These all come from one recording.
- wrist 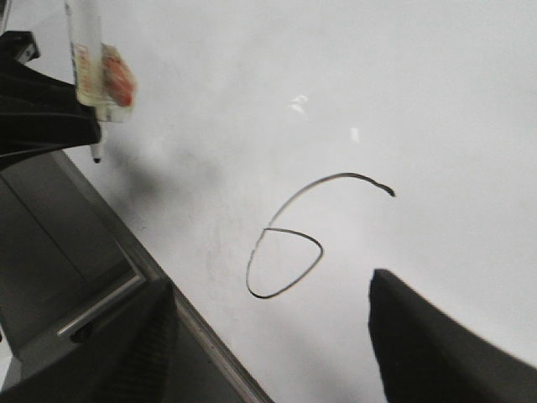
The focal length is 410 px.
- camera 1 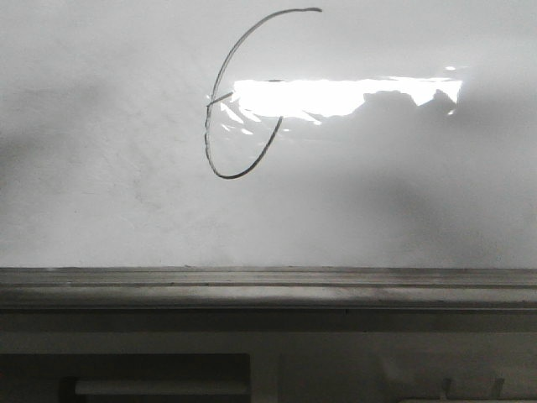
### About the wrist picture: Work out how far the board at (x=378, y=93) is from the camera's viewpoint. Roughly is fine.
0.26m from the camera.

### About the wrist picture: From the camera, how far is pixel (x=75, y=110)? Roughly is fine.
I'd estimate 0.25m.

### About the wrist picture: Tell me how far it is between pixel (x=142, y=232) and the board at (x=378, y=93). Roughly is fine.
roughly 0.28m

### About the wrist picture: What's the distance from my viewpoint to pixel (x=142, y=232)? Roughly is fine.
Roughly 0.43m from the viewpoint.

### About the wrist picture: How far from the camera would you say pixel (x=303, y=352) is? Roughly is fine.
Roughly 0.29m.

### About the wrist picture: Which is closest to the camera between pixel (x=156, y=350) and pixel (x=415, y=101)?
Going with pixel (x=156, y=350).

